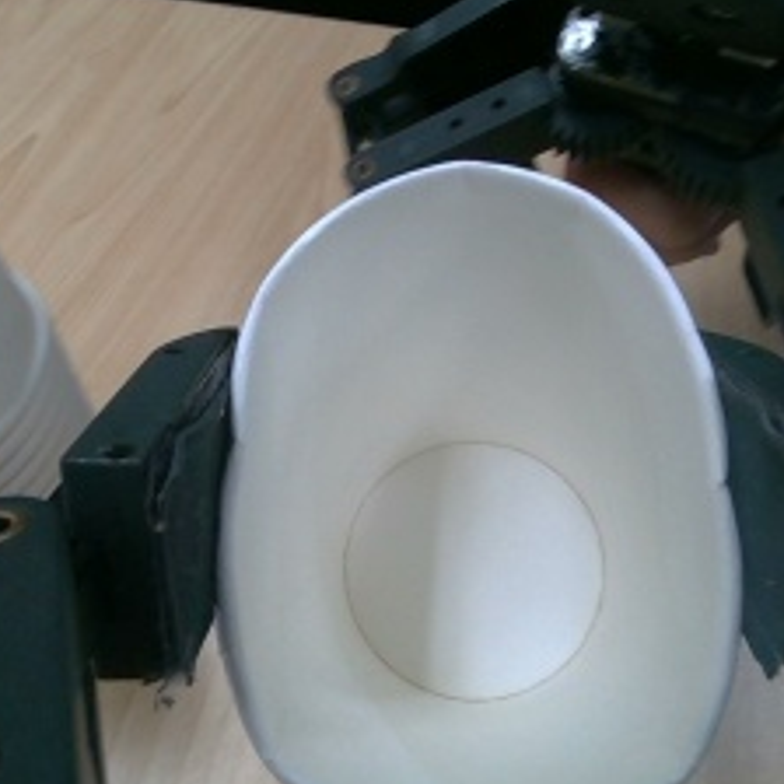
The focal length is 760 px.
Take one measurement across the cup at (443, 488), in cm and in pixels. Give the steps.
True size ~ 6.0 cm
Edge pixels: (229, 488), (722, 488)
Size in the image = 722 - 229 = 493 px
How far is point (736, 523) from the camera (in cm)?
9.0
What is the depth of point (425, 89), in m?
0.179
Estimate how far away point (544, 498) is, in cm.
13.1
